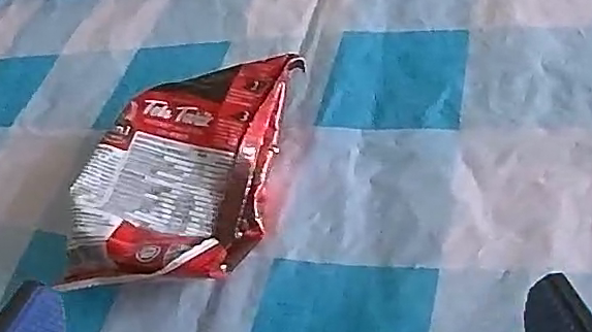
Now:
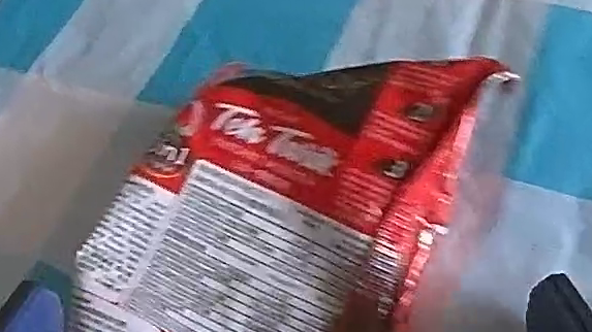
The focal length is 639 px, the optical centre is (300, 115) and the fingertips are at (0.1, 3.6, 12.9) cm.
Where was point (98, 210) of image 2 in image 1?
[79, 171]
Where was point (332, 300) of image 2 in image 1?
[217, 193]
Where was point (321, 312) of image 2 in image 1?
[212, 201]
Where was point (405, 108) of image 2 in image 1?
[247, 85]
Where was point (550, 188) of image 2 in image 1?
[343, 127]
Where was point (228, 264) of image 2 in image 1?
[158, 184]
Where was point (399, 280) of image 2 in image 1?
[254, 177]
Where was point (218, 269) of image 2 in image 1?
[152, 187]
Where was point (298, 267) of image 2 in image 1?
[197, 179]
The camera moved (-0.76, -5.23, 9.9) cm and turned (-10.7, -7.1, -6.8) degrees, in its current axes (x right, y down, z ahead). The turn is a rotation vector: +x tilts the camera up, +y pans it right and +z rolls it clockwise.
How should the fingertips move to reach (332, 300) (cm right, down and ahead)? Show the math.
In image 1: (217, 193)
Lens distortion: small
With the camera's turn undone = (217, 193) rotated by (10.7, 7.1, 6.8) degrees = (295, 68)
Parallax in y = 68 − 300 = -232 px
Pixels from centre = 68 − 115 = -47 px
Depth = (focal length × move down − pixels from centre × move ahead) / parallax = (639 × (-5.23) − (-47) × 9.9) / (-232) = (-3341.97 − (-465.3)) / (-232) = -2876.67 / (-232) = 12.4 cm
Right of the camera = (x − centre x) × depth / focal length = (332 − 300) × 12.4 / 639 = 0.6 cm
Down from the camera = (y − centre y) × depth / focal length = (300 − 115) × 12.4 / 639 = 3.6 cm
Offset = (right, down, depth) − fingertips = (0.6, 3.6, 12.4) − (0.1, 3.6, 12.9) = (0.5, 0.0, -0.5) cm
Is that point where the fingertips would close? yes
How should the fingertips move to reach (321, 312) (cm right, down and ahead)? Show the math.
In image 1: (212, 201)
Lens distortion: small
With the camera's turn undone = (212, 201) rotated by (10.7, 7.1, 6.8) degrees = (290, 75)
Parallax in y = 75 − 312 = -237 px
Pixels from centre = 75 − 115 = -40 px
Depth = (focal length × move down − pixels from centre × move ahead) / parallax = (639 × (-5.23) − (-40) × 9.9) / (-237) = (-3341.97 − (-396)) / (-237) = -2945.97 / (-237) = 12.4 cm
Right of the camera ≈ 0.4 cm
Down from the camera ≈ 4.0 cm
Offset = (right, down, depth) − fingertips = (0.4, 4.0, 12.4) − (0.1, 3.6, 12.9) = (0.3, 0.4, -0.5) cm
Is that point where the fingertips would close? yes
